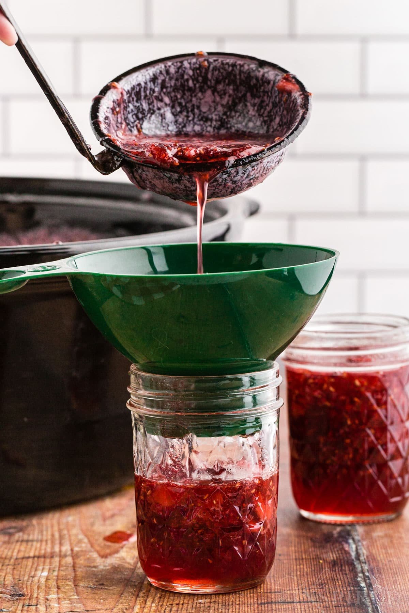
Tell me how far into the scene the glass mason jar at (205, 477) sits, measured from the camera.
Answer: 51.0 centimeters
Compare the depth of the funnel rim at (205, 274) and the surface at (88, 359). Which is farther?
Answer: the surface at (88, 359)
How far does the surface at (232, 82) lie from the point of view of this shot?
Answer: 58.1 centimeters
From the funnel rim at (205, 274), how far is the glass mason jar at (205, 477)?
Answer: 9.9 centimeters
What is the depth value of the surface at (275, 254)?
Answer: 54.8 centimeters
